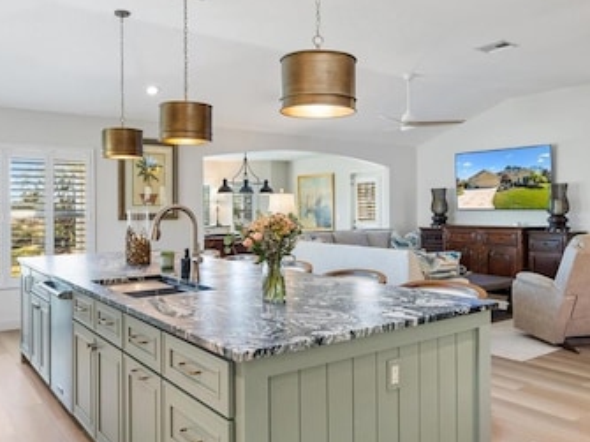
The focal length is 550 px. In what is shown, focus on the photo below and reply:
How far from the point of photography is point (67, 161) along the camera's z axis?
21.3ft

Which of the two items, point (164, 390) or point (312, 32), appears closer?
point (164, 390)

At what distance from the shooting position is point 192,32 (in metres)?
5.00

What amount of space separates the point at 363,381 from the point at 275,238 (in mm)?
702

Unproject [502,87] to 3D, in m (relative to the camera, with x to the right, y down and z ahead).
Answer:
(2.71, -1.74, 7.17)

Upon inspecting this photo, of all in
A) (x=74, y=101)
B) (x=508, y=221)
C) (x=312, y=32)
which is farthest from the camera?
(x=508, y=221)

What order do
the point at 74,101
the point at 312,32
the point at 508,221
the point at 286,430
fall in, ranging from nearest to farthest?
the point at 286,430 < the point at 312,32 < the point at 74,101 < the point at 508,221

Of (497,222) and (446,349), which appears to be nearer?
(446,349)

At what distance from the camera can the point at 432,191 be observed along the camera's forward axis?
882 centimetres

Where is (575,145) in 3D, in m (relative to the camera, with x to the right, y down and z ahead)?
(3.63, -0.98, 7.15)

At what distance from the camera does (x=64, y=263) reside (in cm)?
410

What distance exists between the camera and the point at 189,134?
3.03m

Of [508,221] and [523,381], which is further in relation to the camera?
[508,221]

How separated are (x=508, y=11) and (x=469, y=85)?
2.76 metres

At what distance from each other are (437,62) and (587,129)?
2.46m

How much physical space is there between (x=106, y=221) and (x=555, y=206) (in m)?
5.62

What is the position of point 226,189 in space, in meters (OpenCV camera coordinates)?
(-1.28, -0.59, 10.34)

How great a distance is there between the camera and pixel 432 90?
7194mm

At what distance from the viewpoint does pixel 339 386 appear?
6.16ft

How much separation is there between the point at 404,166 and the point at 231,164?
16.2 feet

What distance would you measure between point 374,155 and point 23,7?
633 cm

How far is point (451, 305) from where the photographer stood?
2.25 meters

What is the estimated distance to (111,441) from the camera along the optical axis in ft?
8.80
